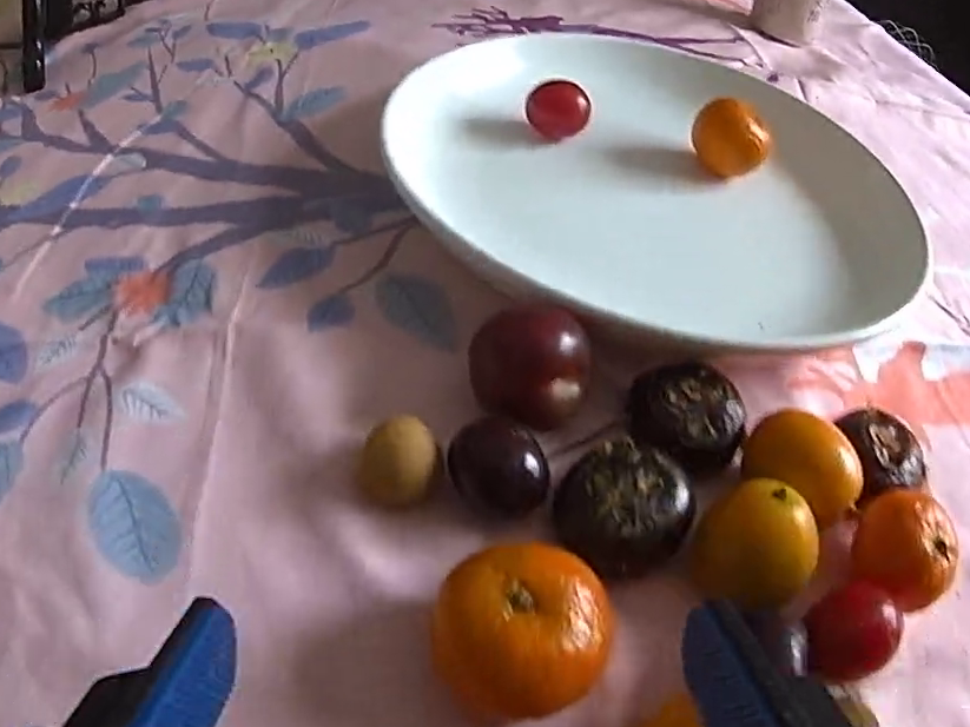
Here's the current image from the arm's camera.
Question: In a per-half count of items, which half's total, right or left, does the orange fruit at (799, 450) add to?
Answer: right

Question: Seen from the camera, does reaching the red tomato at (852, 626) from its right put the hand between the large orange mandarin at (525, 615) and the red tomato at (852, 626)?
Answer: no

Question: Is more or less of the red tomato at (852, 626) found on the photo's right half than on its left half?
Answer: more

Question: From the viewpoint of someone facing the lens, which side is the orange fruit at (799, 450) on when compared to the large orange mandarin at (525, 615), left or right?
Answer: left

